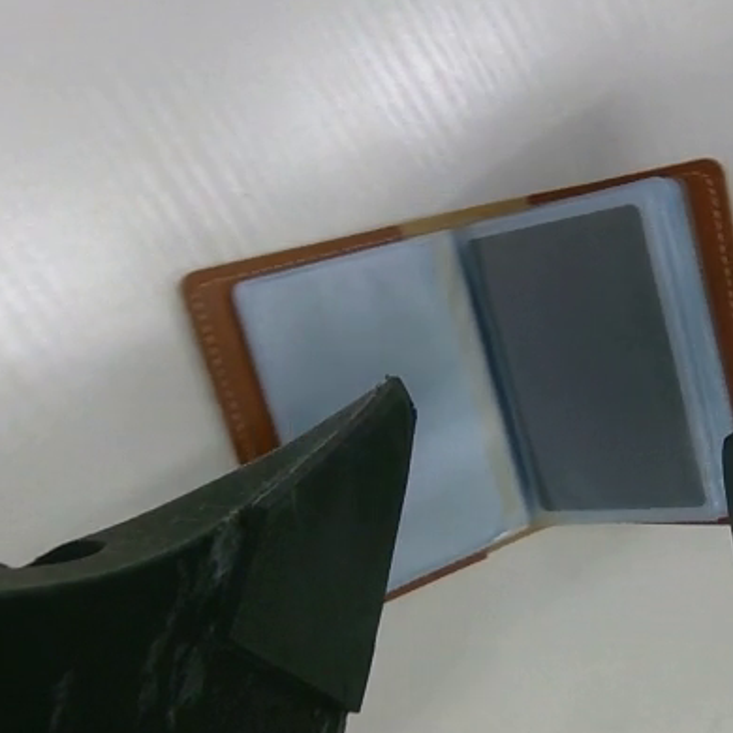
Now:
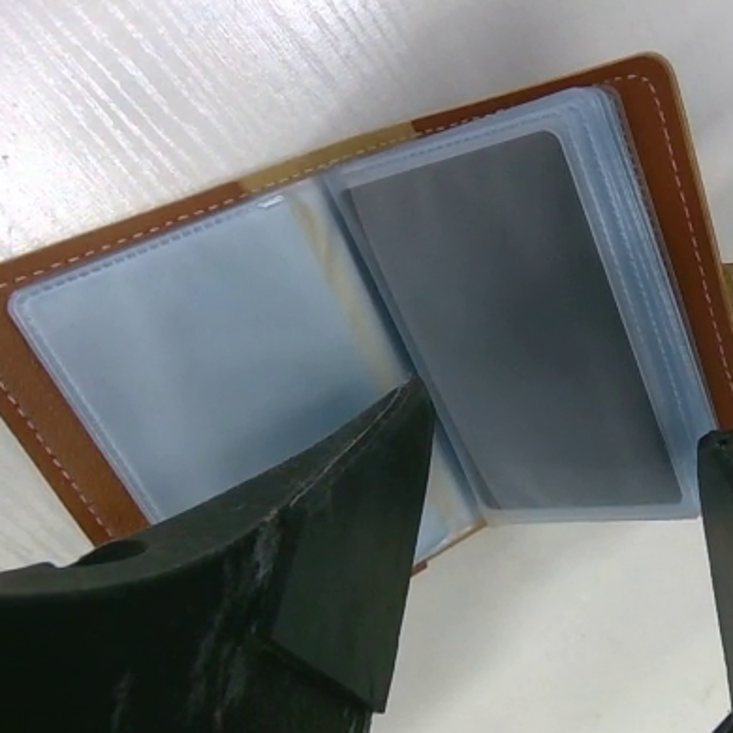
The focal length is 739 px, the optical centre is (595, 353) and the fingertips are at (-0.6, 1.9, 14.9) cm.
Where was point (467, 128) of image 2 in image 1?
[570, 202]
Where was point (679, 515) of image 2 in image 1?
[710, 519]
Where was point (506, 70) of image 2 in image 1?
[602, 164]
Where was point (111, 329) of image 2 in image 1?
[298, 317]
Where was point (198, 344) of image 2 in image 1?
[347, 343]
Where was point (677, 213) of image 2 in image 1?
[720, 272]
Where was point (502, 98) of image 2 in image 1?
[599, 183]
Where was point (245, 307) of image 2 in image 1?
[389, 317]
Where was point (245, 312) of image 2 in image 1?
[388, 321]
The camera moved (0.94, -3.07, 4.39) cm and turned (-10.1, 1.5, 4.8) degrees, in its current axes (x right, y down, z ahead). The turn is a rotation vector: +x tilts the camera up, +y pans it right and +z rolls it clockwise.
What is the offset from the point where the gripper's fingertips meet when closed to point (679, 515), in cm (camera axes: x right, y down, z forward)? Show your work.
Match in image 1: (710, 519)
Lens distortion: small
Corrected for the turn = (710, 519) rotated by (10.1, -1.5, -4.8) degrees = (696, 377)
Parallax in y = 377 - 515 = -138 px
Pixels from centre = 377 - 353 = 24 px
Depth = (focal length * move down - pixels from centre * move ahead) / parallax = (739 * (-3.07) - 24 * 4.39) / (-138) = (-2268.73 - 105.36) / (-138) = -2374.09 / (-138) = 17.2 cm
Right of the camera = (x - centre x) * depth / focal length = (679 - 595) * 17.2 / 739 = 2.0 cm
Down from the camera = (y - centre y) * depth / focal length = (515 - 353) * 17.2 / 739 = 3.8 cm
Offset = (right, down, depth) - fingertips = (2.0, 3.8, 17.2) - (-0.6, 1.9, 14.9) = (2.6, 1.9, 2.3) cm
Is that point where the fingertips would close? no
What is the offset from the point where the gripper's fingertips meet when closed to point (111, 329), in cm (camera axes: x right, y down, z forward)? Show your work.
Match in image 1: (298, 317)
Lens distortion: small
Corrected for the turn = (298, 317) rotated by (10.1, -1.5, -4.8) degrees = (261, 210)
Parallax in x = 261 - 111 = 150 px
Pixels from centre = 261 - 595 = -334 px
Depth = (focal length * move right - pixels from centre * move ahead) / parallax = (739 * 0.94 - (-334) * 4.39) / 150 = (694.66 - (-1466.26)) / 150 = 2160.92 / 150 = 14.4 cm
Right of the camera ≈ -9.6 cm
Down from the camera ≈ -0.5 cm
Offset = (right, down, depth) - fingertips = (-9.6, -0.5, 14.4) - (-0.6, 1.9, 14.9) = (-9.0, -2.4, -0.5) cm
Is that point where the fingertips would close? no
